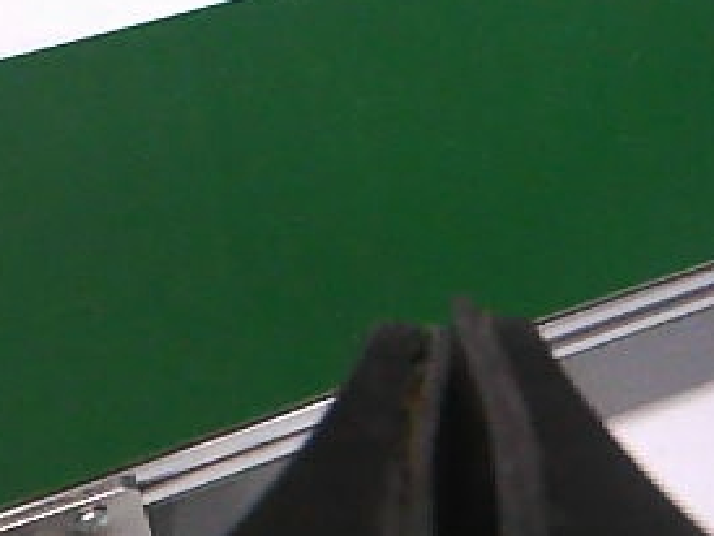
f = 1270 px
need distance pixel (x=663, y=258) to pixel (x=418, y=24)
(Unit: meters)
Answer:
0.115 m
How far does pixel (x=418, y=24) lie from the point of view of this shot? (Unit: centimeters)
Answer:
40.9 cm
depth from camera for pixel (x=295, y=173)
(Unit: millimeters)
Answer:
377 mm
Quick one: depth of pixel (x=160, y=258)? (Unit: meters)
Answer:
0.363 m
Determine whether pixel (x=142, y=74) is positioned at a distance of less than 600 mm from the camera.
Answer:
yes
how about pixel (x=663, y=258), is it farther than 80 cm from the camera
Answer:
no
